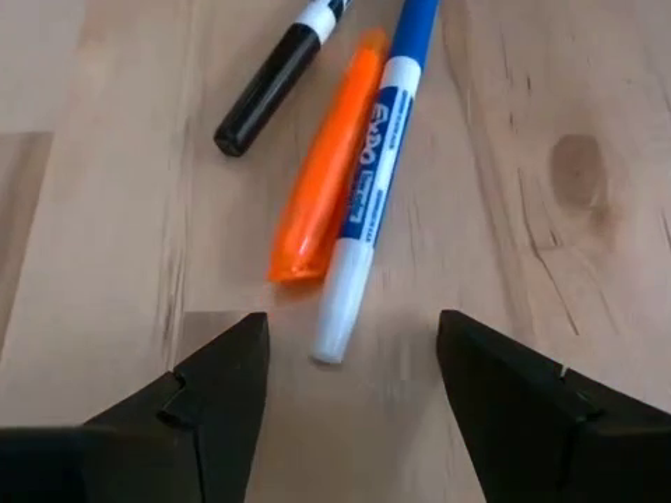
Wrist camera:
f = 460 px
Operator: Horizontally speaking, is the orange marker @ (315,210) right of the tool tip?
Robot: no
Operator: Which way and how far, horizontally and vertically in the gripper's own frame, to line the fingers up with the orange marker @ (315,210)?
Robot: 1.1cm left, 2.4cm up
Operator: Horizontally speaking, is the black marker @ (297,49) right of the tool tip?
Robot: no
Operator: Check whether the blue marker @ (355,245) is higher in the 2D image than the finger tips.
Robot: yes
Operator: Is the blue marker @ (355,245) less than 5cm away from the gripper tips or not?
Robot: yes
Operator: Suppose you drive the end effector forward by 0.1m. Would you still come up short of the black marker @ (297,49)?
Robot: no
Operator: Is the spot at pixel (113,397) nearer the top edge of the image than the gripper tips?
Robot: no
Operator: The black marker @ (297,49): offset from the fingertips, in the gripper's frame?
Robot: 1.7cm left, 6.4cm up, 5.2cm forward
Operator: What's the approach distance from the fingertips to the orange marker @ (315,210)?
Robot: 1.6cm
